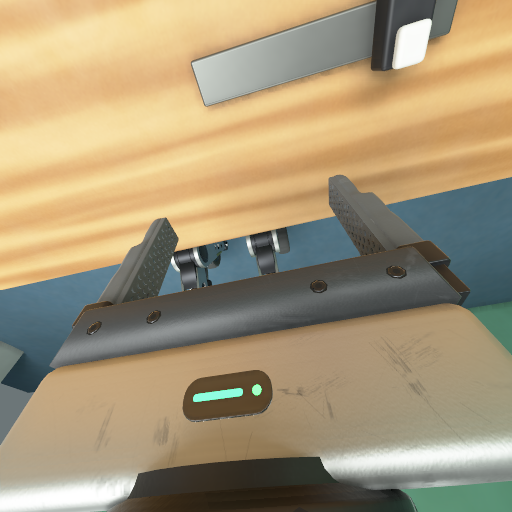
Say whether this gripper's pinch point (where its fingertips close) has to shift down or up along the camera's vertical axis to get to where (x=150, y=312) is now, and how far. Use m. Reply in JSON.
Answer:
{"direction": "down", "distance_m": 0.049}

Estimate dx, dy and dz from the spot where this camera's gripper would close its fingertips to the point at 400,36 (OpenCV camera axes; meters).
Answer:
(0.093, -0.100, -0.021)

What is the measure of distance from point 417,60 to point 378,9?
0.040m

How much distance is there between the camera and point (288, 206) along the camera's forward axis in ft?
0.775

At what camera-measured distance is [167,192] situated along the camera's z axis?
219 millimetres

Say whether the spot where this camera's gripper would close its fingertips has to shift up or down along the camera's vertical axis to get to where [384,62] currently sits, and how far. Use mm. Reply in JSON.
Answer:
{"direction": "up", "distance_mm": 96}

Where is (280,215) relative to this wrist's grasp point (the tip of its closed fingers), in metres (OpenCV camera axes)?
(0.034, -0.014, 0.094)

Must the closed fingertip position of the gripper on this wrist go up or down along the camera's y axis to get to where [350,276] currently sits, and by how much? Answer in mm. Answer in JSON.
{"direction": "down", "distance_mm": 37}

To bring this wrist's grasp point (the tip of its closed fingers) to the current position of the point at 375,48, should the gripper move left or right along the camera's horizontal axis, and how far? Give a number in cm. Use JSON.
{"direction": "right", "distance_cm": 8.7}

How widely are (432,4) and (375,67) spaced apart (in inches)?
1.37

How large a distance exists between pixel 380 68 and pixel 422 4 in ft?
0.101

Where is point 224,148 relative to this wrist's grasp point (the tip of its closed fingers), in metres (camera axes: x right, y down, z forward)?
(-0.023, -0.066, 0.045)

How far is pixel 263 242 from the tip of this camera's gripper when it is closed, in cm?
46.6

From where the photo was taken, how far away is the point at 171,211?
23.4 cm

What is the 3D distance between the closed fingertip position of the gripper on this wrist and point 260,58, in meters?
0.109

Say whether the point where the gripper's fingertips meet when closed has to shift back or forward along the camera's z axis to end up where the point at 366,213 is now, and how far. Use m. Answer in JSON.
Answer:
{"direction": "back", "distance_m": 0.050}

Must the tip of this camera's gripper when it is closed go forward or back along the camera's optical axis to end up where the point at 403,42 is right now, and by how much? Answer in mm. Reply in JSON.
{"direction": "back", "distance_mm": 20}

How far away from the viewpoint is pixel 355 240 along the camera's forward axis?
0.365 ft

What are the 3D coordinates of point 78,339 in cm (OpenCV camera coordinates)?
(-5.5, 2.6, 6.7)

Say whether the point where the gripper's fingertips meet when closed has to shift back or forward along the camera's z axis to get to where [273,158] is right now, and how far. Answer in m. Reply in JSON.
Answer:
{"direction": "forward", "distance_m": 0.053}
